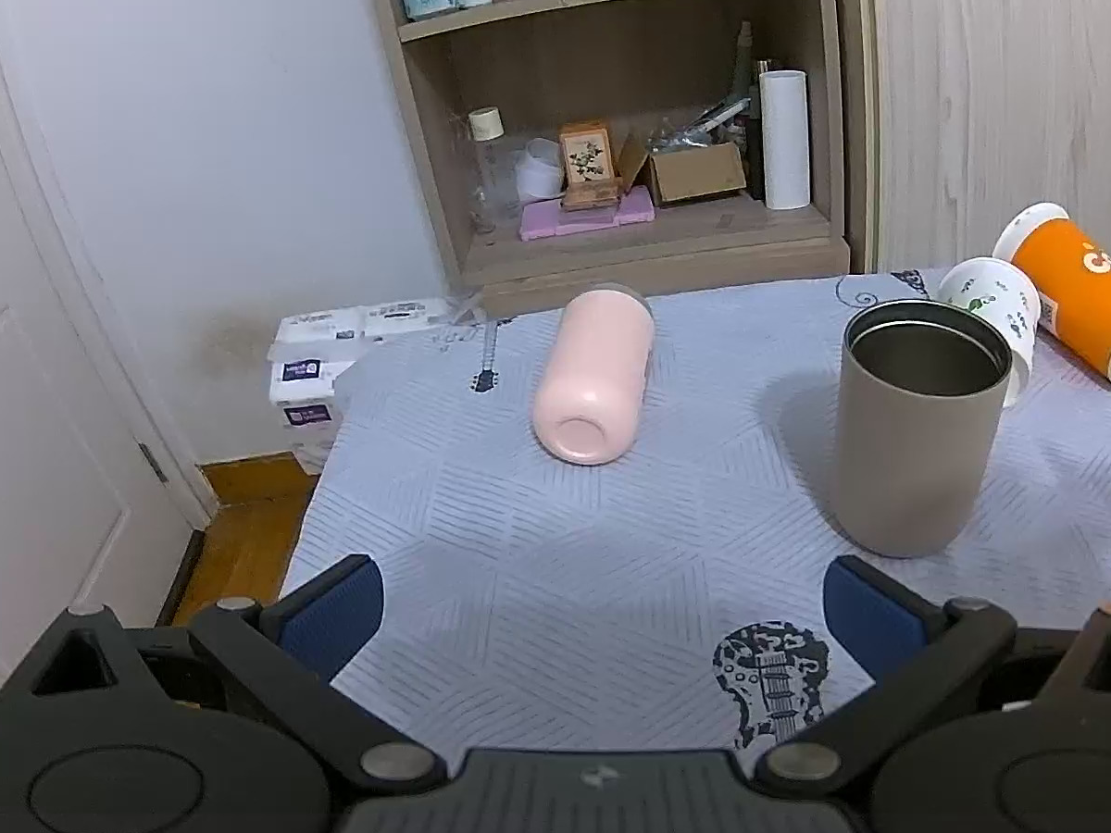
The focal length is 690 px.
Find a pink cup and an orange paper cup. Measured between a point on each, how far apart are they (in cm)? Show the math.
Pink cup: at (594, 378), depth ≈ 36.2 cm
Orange paper cup: at (1083, 294), depth ≈ 36.4 cm
Gap across the image ≈ 32.2 cm
Depth gap = 36.4 - 36.2 = 0.2 cm
Distance = √(gap across the image² + depth gap²) = √(32.2² + 0.2²) = 32.2 cm
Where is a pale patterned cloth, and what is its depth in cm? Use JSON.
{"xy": [634, 570], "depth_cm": 32.1}
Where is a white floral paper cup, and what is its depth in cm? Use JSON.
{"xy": [997, 304], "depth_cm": 35.8}
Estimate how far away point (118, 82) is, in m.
0.90
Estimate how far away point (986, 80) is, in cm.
60.3
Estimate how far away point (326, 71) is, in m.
0.94
